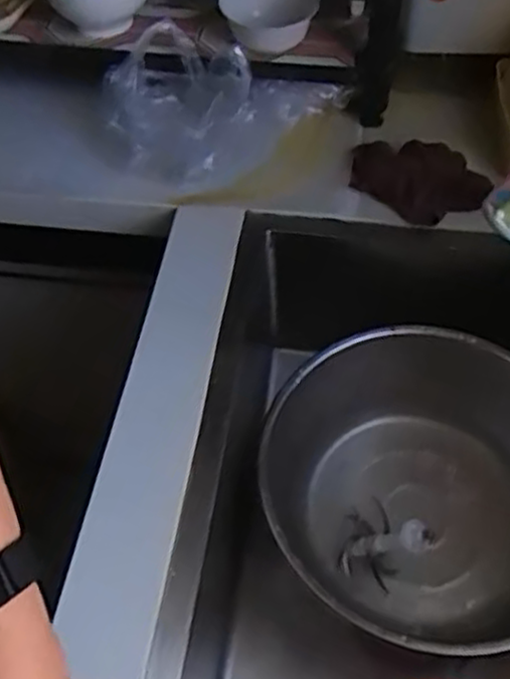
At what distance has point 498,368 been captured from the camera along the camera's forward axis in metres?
0.777

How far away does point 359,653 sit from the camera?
0.744 metres

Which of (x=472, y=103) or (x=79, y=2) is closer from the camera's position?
(x=79, y=2)

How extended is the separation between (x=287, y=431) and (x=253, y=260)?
197 mm

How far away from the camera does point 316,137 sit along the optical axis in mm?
840

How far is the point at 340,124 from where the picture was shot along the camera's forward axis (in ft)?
2.791

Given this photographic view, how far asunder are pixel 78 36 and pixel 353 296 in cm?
42.4

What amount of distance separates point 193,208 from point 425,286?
0.827ft

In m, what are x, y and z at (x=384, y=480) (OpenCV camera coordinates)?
(0.134, 0.142, 0.791)

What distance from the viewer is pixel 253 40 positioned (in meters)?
0.782

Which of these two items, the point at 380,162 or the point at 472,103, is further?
the point at 472,103

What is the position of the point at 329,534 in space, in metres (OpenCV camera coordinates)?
(0.072, 0.184, 0.741)

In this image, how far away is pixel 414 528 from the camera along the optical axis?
0.703 meters

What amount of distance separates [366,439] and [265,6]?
0.486m

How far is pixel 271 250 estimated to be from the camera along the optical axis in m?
0.765

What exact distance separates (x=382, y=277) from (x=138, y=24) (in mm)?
420

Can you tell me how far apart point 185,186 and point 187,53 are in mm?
151

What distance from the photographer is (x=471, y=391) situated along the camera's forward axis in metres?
0.799

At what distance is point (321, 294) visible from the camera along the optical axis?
82.8cm

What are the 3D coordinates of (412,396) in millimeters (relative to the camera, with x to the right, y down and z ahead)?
(173, 59, 827)
